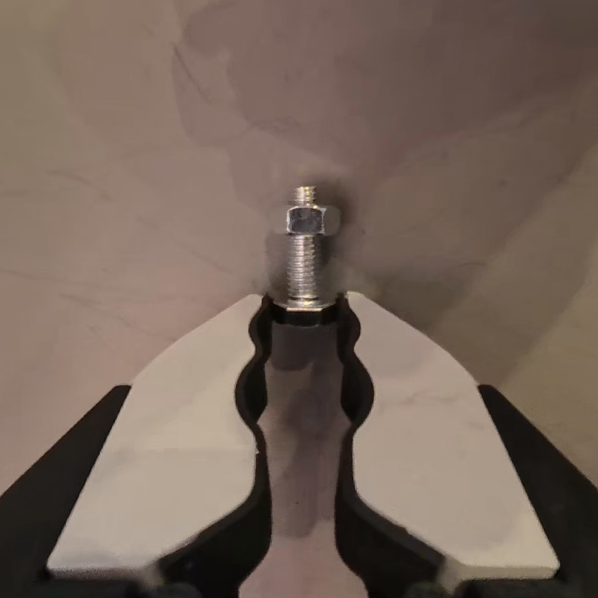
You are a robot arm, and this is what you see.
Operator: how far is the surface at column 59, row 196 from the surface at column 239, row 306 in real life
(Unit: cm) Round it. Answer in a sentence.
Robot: Measured in 3D, the distance from the surface at column 239, row 306 to the surface at column 59, row 196 is 6 cm.
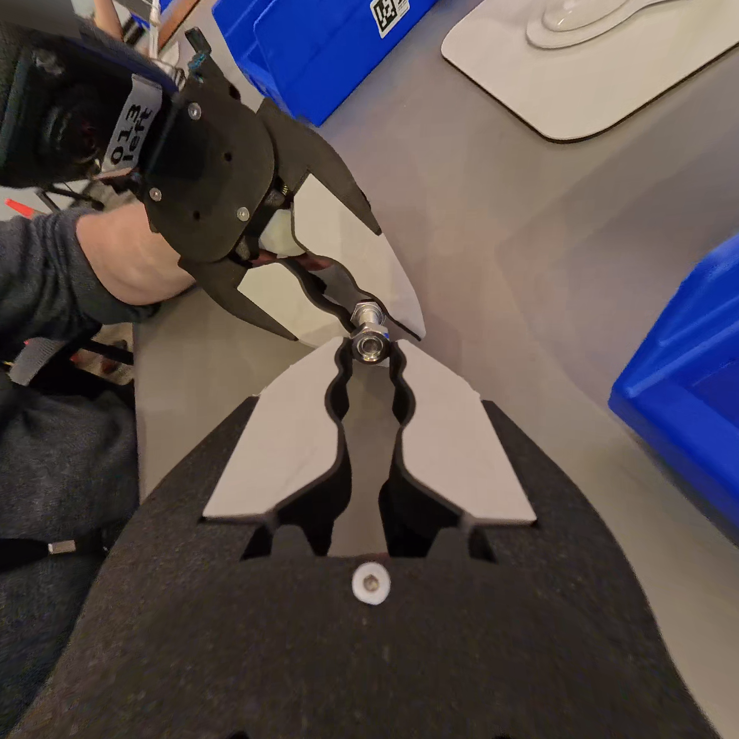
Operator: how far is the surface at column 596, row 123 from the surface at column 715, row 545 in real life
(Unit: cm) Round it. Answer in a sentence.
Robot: Measured in 3D, the distance from the surface at column 715, row 545 to the surface at column 596, row 123 is 24 cm.
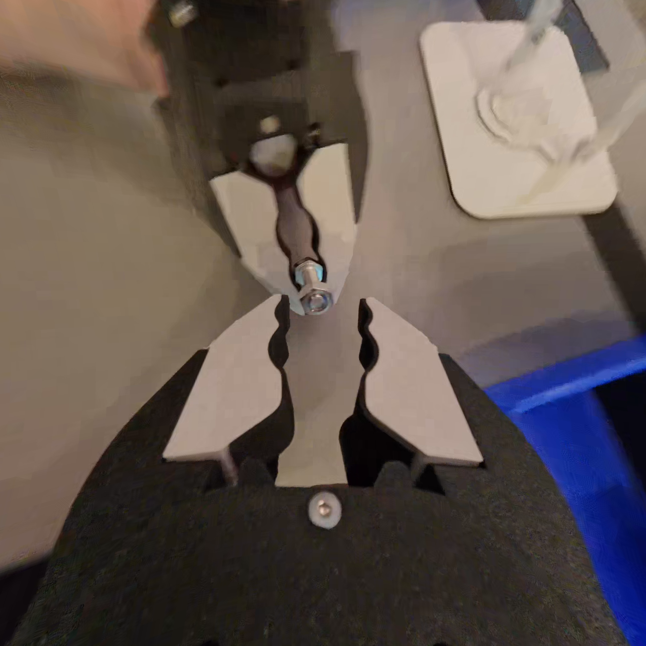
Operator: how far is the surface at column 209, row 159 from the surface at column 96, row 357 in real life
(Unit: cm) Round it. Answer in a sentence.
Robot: Measured in 3D, the distance from the surface at column 96, row 357 to the surface at column 209, row 159 is 18 cm.
